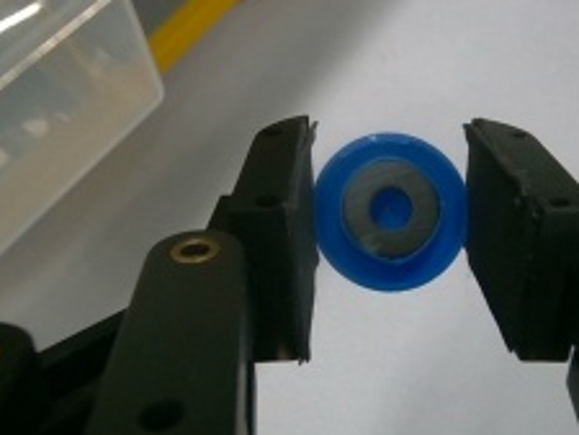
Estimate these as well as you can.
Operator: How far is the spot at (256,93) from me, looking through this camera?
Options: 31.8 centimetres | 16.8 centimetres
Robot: 31.8 centimetres
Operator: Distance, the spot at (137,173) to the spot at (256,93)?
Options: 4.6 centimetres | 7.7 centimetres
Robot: 7.7 centimetres
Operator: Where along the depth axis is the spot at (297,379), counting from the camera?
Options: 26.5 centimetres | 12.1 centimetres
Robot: 26.5 centimetres
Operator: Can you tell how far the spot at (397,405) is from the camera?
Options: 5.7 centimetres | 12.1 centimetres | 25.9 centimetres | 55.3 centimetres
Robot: 25.9 centimetres
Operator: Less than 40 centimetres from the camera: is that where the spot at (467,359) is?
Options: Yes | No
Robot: Yes
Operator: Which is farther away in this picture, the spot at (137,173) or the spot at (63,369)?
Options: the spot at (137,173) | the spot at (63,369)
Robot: the spot at (137,173)
